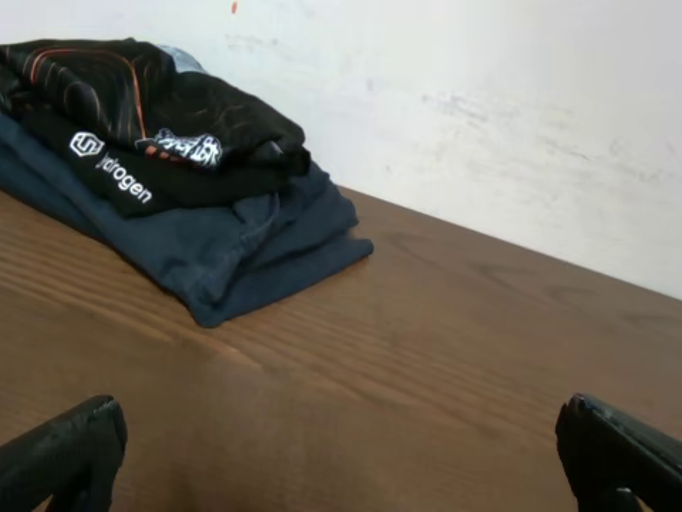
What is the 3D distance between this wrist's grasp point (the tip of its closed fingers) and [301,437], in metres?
0.203

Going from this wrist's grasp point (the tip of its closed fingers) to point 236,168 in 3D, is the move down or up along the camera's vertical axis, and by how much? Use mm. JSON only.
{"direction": "up", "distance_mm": 103}

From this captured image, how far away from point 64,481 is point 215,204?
0.974 ft

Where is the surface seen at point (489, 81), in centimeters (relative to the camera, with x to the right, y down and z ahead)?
(17.1, -20.0, 52.7)

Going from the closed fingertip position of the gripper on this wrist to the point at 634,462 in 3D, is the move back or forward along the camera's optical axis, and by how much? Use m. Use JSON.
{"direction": "back", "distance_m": 0.023}

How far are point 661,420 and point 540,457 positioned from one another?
159mm

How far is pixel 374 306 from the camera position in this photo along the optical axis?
16.29 inches

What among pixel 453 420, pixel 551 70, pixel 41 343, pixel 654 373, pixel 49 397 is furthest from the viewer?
pixel 551 70

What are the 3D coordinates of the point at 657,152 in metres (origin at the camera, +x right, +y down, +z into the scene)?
(0.379, -0.124, 0.545)

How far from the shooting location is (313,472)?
26.4cm

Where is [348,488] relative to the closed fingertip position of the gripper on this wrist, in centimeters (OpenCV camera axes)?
(0.5, 9.9, 16.7)

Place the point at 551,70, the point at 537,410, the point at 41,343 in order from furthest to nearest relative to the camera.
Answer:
the point at 551,70
the point at 537,410
the point at 41,343

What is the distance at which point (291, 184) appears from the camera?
0.455m

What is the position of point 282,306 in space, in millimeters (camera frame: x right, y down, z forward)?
(-48, 41, 377)

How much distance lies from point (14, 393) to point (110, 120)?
19.7cm

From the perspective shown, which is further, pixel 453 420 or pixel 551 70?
pixel 551 70

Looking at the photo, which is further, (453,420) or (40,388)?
(453,420)

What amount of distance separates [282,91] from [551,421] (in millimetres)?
452

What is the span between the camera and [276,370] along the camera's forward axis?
0.320m

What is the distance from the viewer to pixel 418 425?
31.6cm

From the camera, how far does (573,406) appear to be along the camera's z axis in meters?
0.092

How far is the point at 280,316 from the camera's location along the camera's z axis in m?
0.366

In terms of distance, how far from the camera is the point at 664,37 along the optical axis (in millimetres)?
486

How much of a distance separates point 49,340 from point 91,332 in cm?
2.4

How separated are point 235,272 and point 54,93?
19.1 cm

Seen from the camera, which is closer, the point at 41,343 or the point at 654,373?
the point at 41,343

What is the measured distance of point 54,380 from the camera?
0.264 metres
